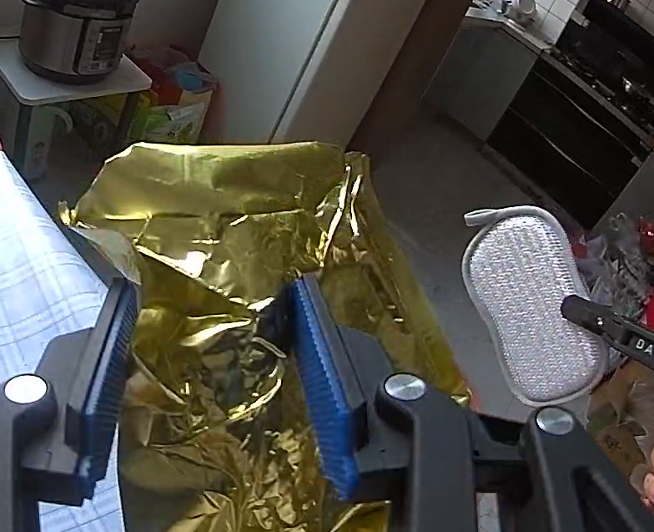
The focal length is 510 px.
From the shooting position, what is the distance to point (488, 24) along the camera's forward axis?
8.434ft

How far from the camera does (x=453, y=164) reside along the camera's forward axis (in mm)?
2857

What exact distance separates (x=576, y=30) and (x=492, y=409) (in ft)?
8.500

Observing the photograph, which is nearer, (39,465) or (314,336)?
(39,465)

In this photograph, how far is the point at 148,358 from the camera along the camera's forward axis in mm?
114

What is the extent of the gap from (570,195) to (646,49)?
1103 millimetres

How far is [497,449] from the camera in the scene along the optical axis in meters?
0.081

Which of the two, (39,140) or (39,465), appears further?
(39,140)

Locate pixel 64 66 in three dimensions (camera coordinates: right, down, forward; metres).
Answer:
(-0.591, -0.446, 0.993)

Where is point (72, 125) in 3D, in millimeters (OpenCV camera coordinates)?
(-797, -429, 1427)

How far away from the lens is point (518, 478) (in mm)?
78

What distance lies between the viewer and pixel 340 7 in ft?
4.227

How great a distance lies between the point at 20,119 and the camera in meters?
1.009

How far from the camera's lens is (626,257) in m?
2.396

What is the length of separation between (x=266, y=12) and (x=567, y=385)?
1423 mm

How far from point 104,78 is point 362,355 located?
4.155 ft

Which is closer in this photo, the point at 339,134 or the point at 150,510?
the point at 150,510
